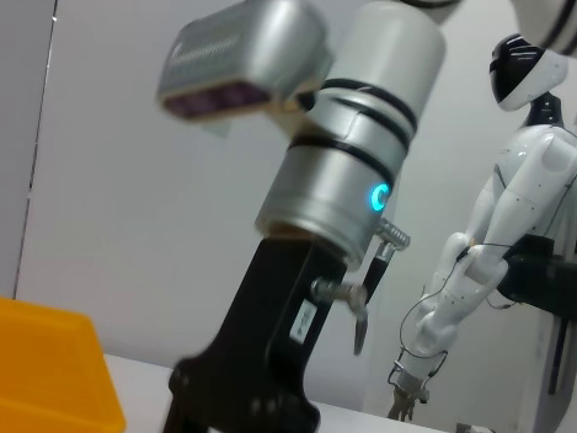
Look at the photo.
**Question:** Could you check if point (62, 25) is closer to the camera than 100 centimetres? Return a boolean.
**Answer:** True

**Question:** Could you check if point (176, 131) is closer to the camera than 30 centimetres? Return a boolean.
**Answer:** False

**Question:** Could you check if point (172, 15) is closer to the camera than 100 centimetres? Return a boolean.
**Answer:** True

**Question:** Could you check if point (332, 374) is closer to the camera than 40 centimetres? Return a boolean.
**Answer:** False

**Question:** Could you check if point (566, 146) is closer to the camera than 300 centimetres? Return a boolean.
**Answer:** True

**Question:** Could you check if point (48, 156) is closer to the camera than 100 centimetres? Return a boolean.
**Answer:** True

